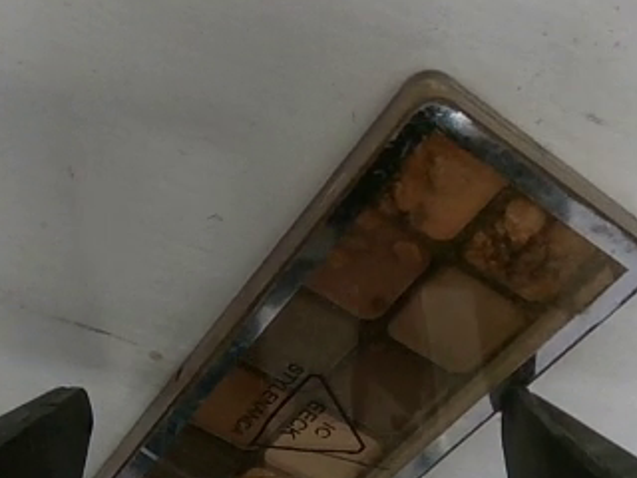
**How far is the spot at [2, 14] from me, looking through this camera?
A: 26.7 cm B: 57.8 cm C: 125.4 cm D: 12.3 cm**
D

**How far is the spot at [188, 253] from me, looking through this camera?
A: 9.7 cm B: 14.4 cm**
B

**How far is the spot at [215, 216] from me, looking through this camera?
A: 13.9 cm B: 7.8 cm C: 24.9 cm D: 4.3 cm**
A

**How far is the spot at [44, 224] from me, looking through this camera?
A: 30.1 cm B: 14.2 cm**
B

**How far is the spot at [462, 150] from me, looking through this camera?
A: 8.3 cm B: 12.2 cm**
B

